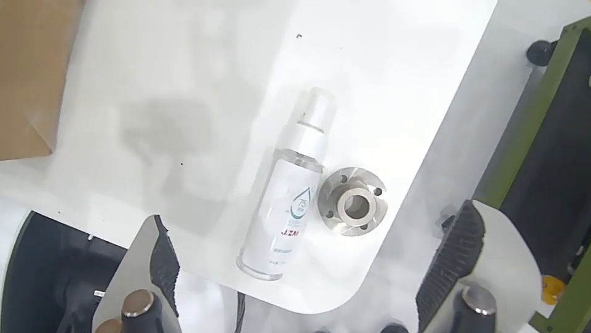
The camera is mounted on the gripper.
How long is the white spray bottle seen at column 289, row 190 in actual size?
Best guess, 156 millimeters.
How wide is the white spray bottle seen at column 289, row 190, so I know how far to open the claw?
About 41 millimeters, judging by the image.
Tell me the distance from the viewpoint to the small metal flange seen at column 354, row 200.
It's about 229 millimeters away.
